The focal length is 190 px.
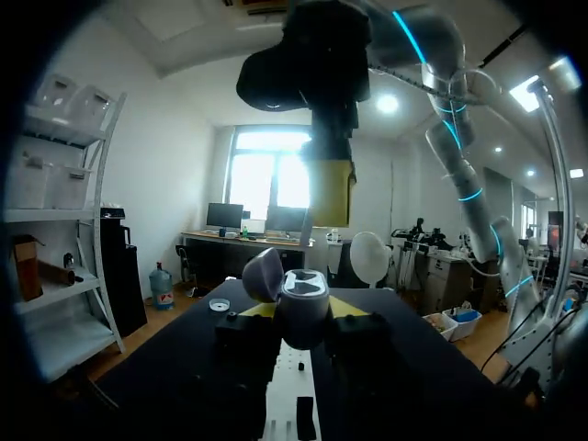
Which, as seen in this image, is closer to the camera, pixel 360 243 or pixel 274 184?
pixel 360 243

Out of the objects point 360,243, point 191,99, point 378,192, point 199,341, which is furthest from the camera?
point 378,192

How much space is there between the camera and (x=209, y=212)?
2.617 metres

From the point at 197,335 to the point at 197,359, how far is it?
0.083 metres

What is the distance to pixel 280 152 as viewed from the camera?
2.822m

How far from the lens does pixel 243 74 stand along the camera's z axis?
119mm

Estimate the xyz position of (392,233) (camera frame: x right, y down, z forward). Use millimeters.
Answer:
(1110, 111, 2204)

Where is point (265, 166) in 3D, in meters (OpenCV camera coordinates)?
(-0.579, -0.894, 2.850)

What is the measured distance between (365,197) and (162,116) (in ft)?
9.720

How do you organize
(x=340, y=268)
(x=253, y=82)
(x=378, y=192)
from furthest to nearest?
(x=378, y=192)
(x=340, y=268)
(x=253, y=82)

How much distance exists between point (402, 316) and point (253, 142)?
10.008 ft

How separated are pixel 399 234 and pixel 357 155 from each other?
1.410m

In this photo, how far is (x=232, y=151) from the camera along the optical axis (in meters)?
2.862

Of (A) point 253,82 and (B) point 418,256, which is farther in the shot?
(B) point 418,256

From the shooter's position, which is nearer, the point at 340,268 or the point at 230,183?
the point at 340,268

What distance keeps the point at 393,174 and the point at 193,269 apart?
124.40 inches

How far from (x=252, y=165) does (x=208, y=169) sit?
71.5 centimetres

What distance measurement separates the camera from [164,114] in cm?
149.7

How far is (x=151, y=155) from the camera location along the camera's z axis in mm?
1467

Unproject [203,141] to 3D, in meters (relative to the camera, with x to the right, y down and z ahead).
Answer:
(-1.480, -1.237, 2.425)

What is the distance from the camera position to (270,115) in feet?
8.034

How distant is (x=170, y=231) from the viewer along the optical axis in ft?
6.364

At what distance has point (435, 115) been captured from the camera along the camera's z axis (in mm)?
1697
